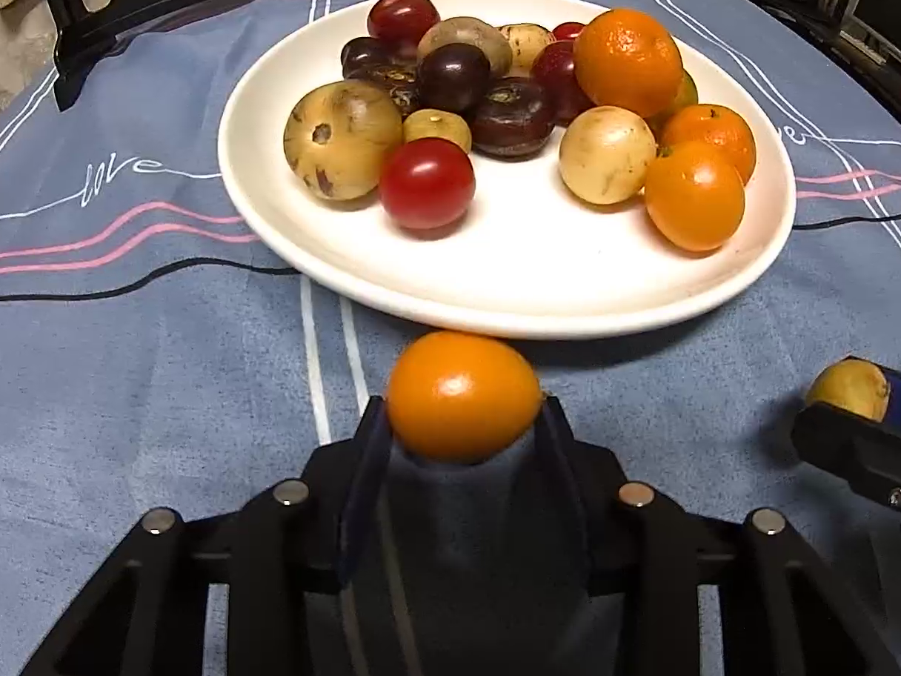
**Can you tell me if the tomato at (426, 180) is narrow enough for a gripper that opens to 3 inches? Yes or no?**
yes

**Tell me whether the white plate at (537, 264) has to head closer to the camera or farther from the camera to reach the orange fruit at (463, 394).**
closer

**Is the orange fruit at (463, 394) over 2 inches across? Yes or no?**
no

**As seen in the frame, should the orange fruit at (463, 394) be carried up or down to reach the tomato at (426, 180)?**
up

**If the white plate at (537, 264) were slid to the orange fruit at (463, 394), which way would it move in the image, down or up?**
down

